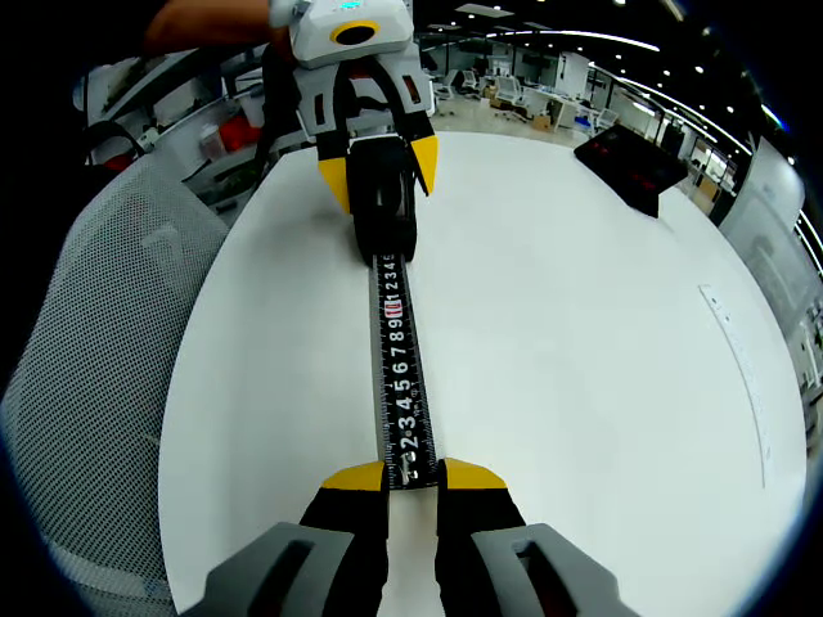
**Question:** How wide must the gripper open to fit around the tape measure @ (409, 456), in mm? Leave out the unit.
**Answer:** 24

